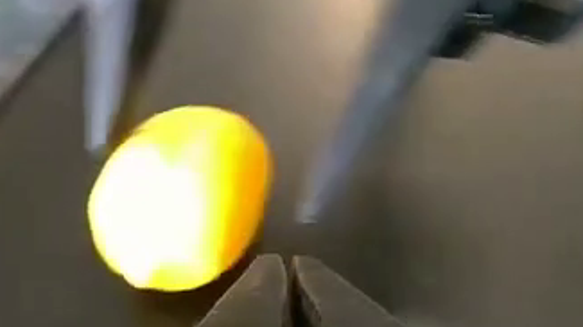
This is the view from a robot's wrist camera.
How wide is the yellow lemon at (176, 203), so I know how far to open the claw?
approximately 61 mm

